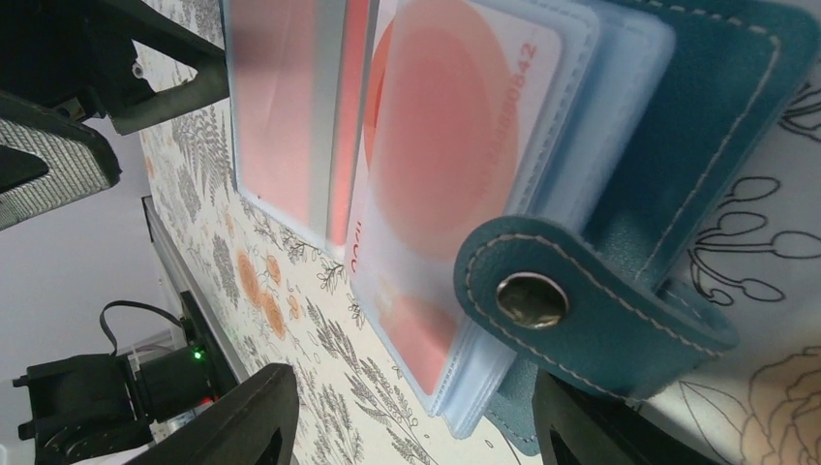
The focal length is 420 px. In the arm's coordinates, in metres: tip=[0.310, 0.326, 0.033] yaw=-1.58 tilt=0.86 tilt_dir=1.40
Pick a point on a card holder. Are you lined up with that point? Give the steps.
Card holder: pixel (728, 84)
Going straight down, the gripper lands at: (441, 372)
Error right in the picture: about 0.041 m
Error up in the picture: about 0.063 m
Picture right, in the arm's axes = (cos(yaw), sin(yaw)) = (cos(-1.58), sin(-1.58)) = (-0.009, -1.000)
Picture up, in the arm's axes = (-sin(yaw), cos(yaw)) = (1.000, -0.009)
Move = error right * picture right + error up * picture up = 0.041 * (-0.009, -1.000) + 0.063 * (1.000, -0.009) = (0.063, -0.042) m
Target = tip + move = (0.310, 0.326) + (0.063, -0.042) = (0.373, 0.284) m
Distance to move = sqrt(0.063^2 + (-0.042)^2) = 0.076 m
Lined up (within 0.02 m)? 0.076 >= 0.02, so no
